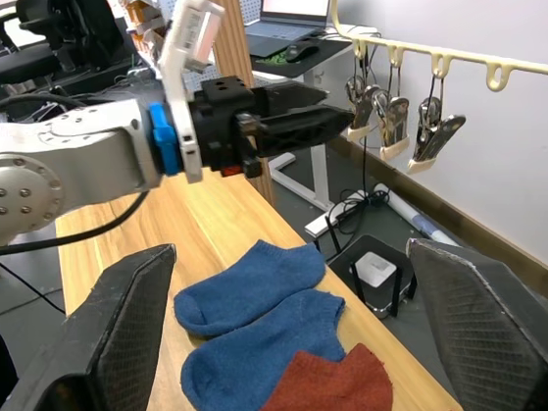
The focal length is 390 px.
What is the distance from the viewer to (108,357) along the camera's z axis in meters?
0.060

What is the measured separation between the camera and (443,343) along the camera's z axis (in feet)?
0.289

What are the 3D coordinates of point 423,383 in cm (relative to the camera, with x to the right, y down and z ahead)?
(12.8, 15.2, 32.8)

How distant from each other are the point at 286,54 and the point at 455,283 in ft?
3.550

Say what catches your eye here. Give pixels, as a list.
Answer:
- laptop (289, 24)

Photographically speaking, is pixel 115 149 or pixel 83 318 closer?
pixel 83 318

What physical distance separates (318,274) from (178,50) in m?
0.288

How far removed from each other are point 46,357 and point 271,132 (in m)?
0.205

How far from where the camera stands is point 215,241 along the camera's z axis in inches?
19.95

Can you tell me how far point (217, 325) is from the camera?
1.265ft

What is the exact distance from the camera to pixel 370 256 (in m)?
1.188

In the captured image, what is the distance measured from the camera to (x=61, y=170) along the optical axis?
0.215 metres

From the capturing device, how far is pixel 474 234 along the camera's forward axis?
1.214 m

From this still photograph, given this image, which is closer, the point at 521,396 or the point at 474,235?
the point at 521,396

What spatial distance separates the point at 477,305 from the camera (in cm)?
7.4

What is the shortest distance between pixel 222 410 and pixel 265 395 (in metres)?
0.038

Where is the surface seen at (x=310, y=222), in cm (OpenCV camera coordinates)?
(13.4, 6.3, 143.6)

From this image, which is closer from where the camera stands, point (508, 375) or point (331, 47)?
point (508, 375)
